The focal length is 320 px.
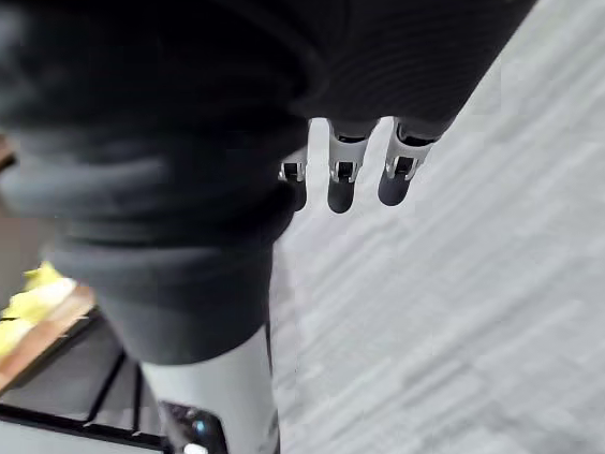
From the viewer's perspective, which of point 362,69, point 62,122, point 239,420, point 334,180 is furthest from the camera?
point 334,180

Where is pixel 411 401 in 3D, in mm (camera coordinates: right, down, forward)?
(197, 318, 579)

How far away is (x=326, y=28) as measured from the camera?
61 millimetres

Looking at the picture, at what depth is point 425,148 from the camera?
136 millimetres

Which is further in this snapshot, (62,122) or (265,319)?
(265,319)

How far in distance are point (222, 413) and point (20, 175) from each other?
0.268 feet

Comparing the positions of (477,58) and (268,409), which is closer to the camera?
(477,58)

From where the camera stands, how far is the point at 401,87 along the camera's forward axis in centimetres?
7.9

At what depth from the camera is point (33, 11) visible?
4.0 cm

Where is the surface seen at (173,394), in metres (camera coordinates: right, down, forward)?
(-0.038, 0.049, 0.090)

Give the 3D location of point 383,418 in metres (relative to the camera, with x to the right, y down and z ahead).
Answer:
(0.154, 0.365, 0.604)

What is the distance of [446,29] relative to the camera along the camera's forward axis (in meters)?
0.067

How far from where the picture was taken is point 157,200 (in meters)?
0.059

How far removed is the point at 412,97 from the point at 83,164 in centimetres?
7.4

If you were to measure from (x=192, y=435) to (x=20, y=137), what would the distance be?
9.3 centimetres

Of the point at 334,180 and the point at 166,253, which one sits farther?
the point at 334,180

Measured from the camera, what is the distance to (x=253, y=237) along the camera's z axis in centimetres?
7.1

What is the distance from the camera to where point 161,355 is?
8.2cm

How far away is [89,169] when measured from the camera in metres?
0.057

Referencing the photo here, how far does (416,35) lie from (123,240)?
72mm

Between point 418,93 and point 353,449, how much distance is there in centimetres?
73.0

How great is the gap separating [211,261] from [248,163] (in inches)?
0.87

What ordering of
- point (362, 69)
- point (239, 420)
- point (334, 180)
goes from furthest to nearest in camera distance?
point (334, 180) > point (239, 420) > point (362, 69)
